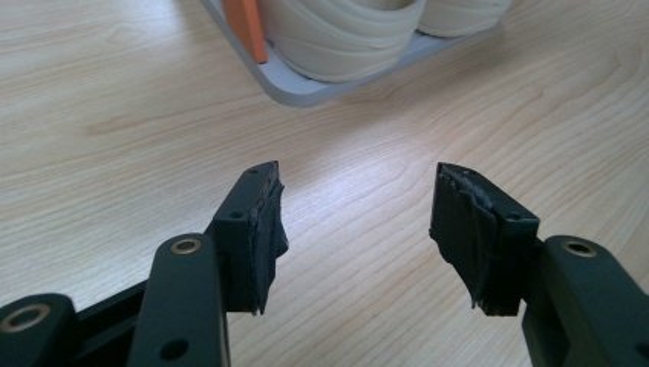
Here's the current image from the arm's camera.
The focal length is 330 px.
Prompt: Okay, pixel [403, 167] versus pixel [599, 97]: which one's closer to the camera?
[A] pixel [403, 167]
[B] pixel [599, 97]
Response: [A]

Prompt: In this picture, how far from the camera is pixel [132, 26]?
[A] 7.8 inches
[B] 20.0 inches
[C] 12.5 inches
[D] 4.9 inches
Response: [A]

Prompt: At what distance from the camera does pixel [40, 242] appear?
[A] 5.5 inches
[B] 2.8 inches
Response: [A]

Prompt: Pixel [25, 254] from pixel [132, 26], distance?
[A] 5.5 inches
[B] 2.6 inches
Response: [A]

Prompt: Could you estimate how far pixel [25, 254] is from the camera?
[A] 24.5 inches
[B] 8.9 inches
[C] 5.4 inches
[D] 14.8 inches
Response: [C]

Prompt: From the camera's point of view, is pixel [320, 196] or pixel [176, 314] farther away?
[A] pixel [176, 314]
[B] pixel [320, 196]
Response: [B]

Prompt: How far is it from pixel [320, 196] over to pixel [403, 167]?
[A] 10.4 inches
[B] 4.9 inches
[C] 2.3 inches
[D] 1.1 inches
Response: [C]

